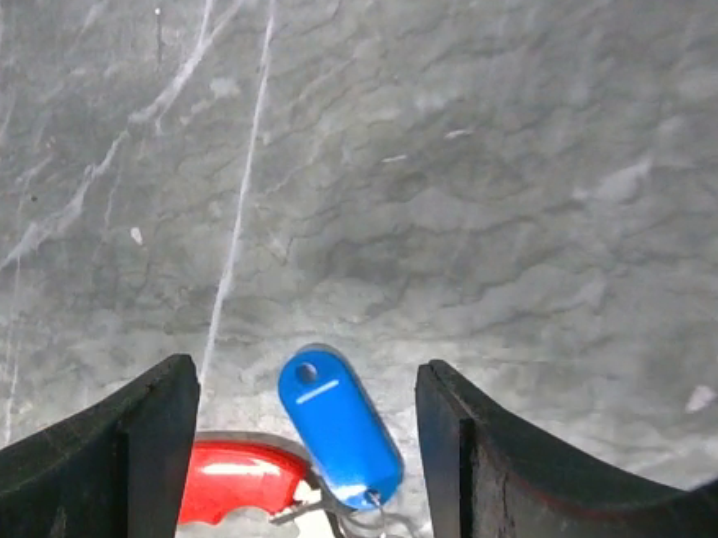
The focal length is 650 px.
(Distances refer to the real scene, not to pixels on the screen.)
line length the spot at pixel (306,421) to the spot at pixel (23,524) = 12 centimeters
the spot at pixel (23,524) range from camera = 6 centimeters
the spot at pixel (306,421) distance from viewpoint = 18 centimeters
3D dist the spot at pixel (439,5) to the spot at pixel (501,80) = 2 centimeters
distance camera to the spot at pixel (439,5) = 16 centimeters
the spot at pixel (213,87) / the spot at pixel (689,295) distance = 13 centimeters
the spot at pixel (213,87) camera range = 18 centimeters
